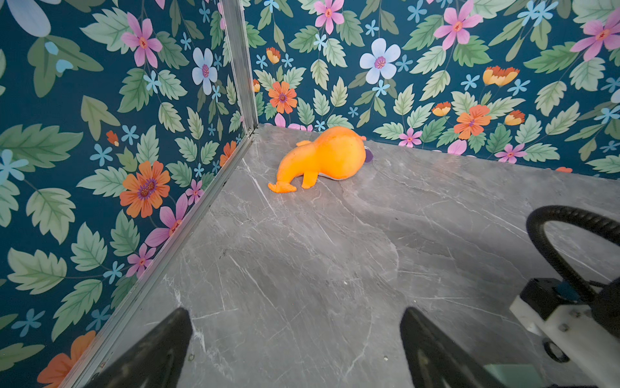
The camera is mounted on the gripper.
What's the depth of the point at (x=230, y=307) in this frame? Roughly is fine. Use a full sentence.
The point at (x=230, y=307) lies at roughly 329 millimetres from the camera.
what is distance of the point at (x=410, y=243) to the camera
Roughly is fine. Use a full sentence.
The picture puts the point at (x=410, y=243) at a depth of 396 millimetres.
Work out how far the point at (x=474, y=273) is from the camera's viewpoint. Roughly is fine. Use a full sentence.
Relative to the camera, the point at (x=474, y=273) sits at a depth of 360 millimetres.
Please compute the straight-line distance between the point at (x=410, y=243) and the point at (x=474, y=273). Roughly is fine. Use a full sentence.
The vector from the point at (x=410, y=243) to the point at (x=474, y=273) has a length of 102 millimetres.
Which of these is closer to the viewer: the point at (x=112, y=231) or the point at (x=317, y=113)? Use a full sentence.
Of the two, the point at (x=112, y=231) and the point at (x=317, y=113), the one nearest the camera is the point at (x=112, y=231).
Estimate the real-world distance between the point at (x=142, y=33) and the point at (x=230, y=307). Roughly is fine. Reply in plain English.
Straight-line distance, the point at (x=142, y=33) to the point at (x=230, y=307): 422 millimetres.
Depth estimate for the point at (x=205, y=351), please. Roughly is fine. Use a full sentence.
The range from the camera to the point at (x=205, y=351) is 293 millimetres.
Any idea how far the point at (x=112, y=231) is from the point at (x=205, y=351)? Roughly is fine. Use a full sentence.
The real-world distance between the point at (x=112, y=231) and the point at (x=205, y=351) is approximately 230 millimetres.
